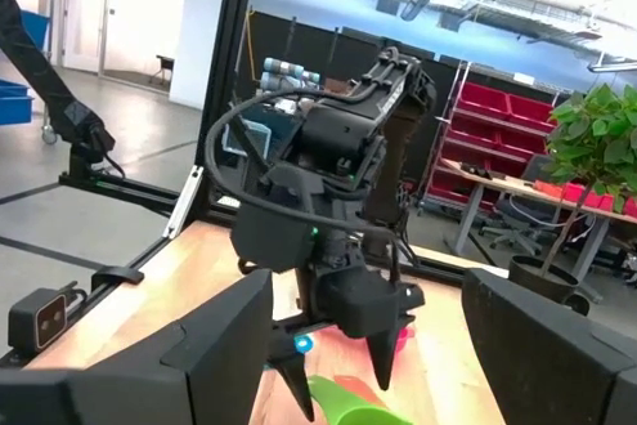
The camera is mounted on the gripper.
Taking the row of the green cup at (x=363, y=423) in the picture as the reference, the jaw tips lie above it.
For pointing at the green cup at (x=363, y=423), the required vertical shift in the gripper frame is down.
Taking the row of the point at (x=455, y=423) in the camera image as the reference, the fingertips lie above it.
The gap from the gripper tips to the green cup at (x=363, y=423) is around 30.8 centimetres.
